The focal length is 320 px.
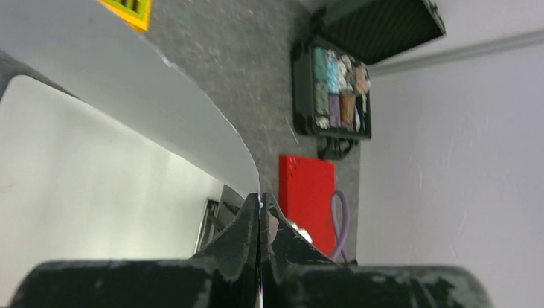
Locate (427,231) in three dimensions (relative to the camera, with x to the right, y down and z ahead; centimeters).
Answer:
(41.4, 20.8, 86.3)

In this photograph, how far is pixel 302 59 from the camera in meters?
0.689

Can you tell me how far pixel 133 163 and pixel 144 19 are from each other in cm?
18.1

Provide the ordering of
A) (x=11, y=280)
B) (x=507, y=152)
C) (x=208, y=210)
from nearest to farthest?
1. (x=11, y=280)
2. (x=208, y=210)
3. (x=507, y=152)

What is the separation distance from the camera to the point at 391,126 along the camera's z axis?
988mm

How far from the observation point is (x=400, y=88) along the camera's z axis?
3.287 ft

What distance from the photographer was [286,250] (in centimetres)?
8.0

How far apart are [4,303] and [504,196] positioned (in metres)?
0.945

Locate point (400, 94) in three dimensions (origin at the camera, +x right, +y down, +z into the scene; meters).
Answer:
(0.393, -0.184, 0.997)

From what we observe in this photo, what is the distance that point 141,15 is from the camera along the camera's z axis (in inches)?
15.48

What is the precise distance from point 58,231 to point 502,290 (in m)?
0.888

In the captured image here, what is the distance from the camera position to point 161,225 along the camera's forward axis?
1.429ft

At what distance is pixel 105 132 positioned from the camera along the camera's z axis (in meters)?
0.381

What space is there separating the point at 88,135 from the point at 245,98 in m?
0.285

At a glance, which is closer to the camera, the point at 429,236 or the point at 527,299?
the point at 527,299

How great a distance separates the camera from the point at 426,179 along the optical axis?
0.895m

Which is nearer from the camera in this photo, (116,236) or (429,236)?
(116,236)

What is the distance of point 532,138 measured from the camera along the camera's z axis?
0.772 meters

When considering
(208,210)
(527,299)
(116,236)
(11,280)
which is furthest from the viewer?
(527,299)

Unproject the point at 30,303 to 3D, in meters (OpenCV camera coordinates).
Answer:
(-0.023, 0.014, 0.030)

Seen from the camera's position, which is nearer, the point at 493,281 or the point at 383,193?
the point at 493,281

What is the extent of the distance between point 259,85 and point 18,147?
40.3cm

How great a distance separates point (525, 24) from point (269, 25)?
0.636m
